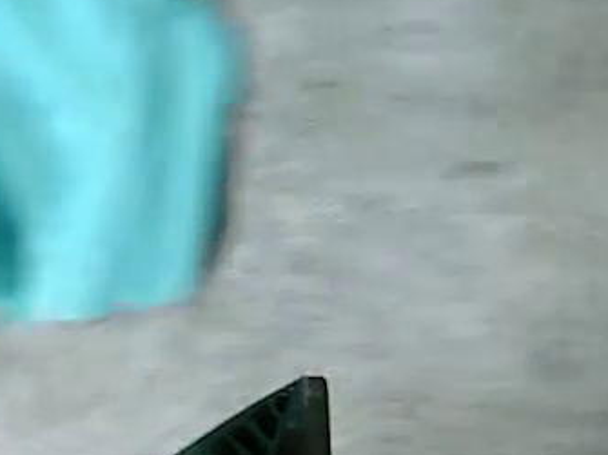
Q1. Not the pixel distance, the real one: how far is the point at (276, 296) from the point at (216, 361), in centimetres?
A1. About 2.4 centimetres apart.

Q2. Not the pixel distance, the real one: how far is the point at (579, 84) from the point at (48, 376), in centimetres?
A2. About 14.6 centimetres apart.

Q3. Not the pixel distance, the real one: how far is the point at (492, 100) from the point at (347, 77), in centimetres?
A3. About 3.2 centimetres apart.

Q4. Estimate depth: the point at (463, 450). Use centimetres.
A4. Roughly 21.4 centimetres.

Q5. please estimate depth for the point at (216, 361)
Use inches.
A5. About 8.2 inches from the camera.

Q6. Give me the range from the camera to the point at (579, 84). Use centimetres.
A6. Maybe 17.4 centimetres.

